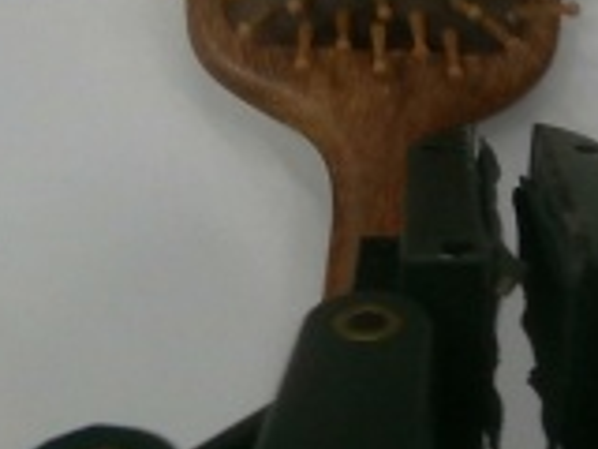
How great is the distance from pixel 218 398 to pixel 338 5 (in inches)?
3.40

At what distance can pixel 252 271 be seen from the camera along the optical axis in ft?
0.598

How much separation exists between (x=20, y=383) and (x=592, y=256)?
14.2 centimetres

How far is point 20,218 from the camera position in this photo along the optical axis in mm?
185

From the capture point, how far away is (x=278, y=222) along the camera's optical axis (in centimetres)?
18.3

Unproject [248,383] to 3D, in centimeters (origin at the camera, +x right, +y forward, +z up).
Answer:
(-1.0, 18.0, -3.3)

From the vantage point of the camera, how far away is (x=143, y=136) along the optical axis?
7.30 inches

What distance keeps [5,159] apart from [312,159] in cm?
6.6

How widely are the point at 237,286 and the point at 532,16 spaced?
0.283 feet

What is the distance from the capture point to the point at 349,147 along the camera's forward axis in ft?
0.559

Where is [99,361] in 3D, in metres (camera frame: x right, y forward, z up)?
(-0.041, 0.182, -0.028)

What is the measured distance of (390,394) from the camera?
0.062 meters

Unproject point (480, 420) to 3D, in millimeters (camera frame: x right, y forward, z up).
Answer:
(17, 75, -18)

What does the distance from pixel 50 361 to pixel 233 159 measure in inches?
2.23

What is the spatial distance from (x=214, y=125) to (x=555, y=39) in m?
0.078

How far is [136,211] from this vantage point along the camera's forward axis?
184 mm

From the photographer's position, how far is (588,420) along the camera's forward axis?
7.4cm

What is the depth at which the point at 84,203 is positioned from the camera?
18.5 cm
